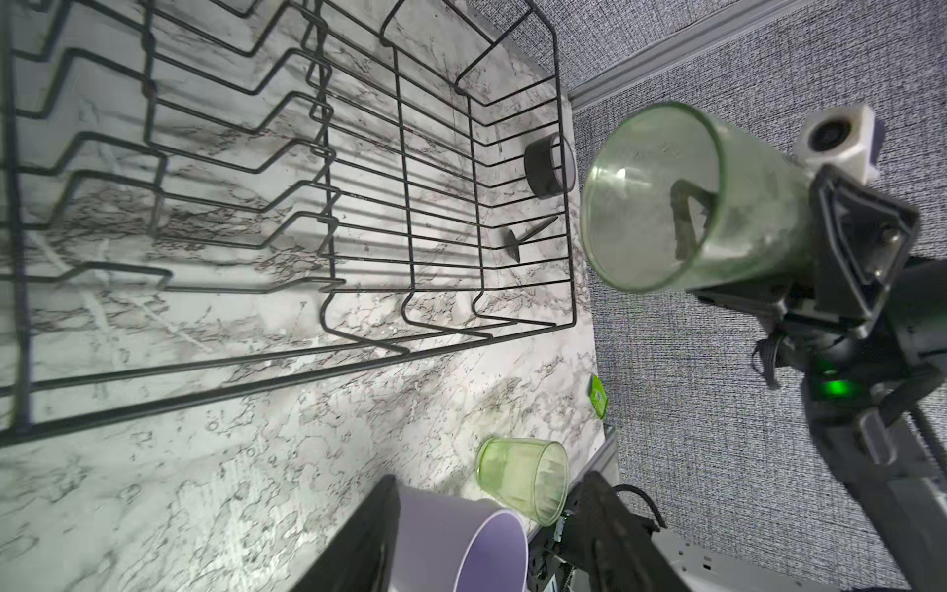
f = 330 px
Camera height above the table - 27.9 cm
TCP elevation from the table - 21.5 cm
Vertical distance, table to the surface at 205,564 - 0.0 cm
